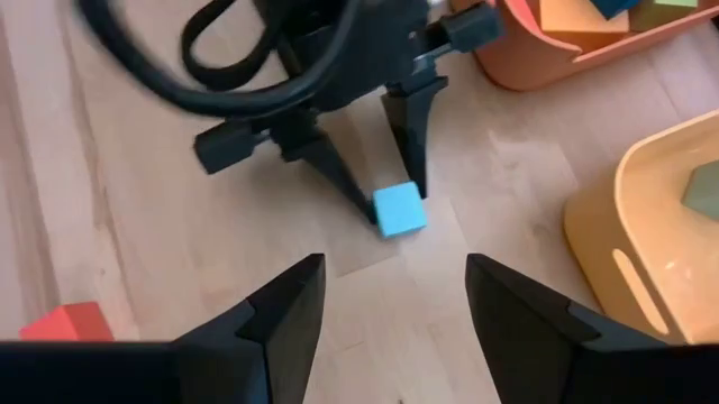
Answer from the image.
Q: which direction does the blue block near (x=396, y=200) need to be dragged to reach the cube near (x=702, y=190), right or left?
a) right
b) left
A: a)
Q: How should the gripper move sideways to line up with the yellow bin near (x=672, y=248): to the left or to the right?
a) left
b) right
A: b)
